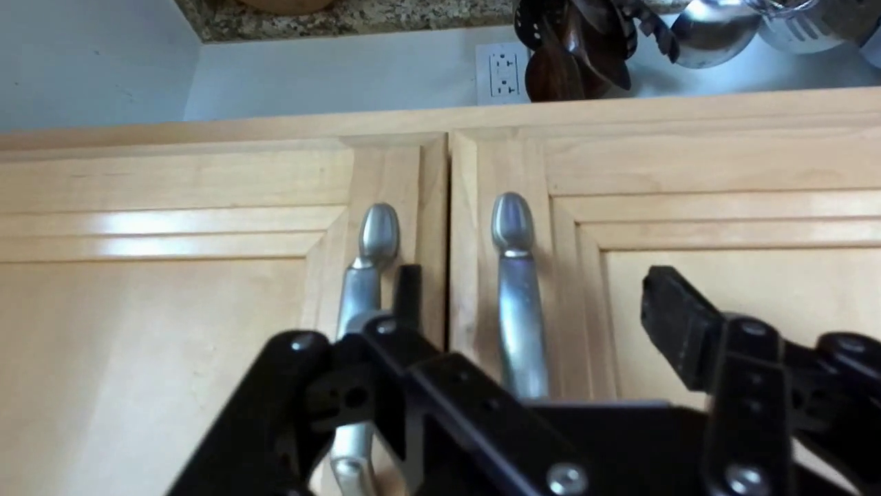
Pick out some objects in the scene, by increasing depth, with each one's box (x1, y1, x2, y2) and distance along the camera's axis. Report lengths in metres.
silver cabinet handle: [330, 203, 399, 496]; 0.148 m
silver cabinet handle: [491, 192, 549, 399]; 0.157 m
wooden cabinet door: [449, 113, 881, 407]; 0.187 m
wooden cabinet door: [0, 134, 448, 496]; 0.208 m
dark wooden spoon: [560, 0, 632, 90]; 0.477 m
metal ladle: [671, 0, 762, 69]; 0.488 m
white electrical outlet: [476, 43, 529, 105]; 0.634 m

